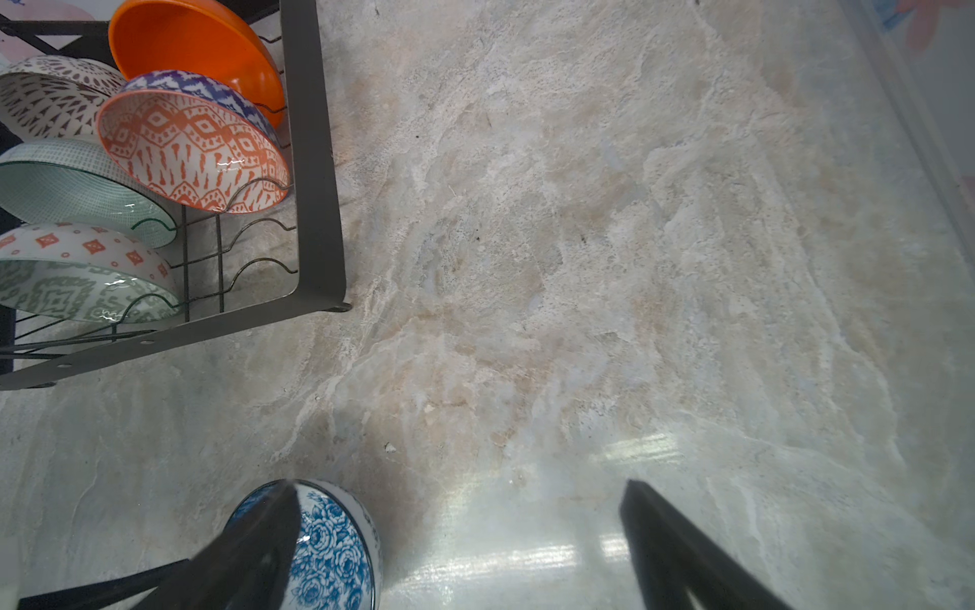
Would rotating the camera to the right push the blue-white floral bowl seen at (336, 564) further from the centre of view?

Yes.

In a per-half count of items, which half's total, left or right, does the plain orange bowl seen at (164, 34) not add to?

Right.

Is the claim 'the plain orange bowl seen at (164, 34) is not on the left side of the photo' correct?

No.

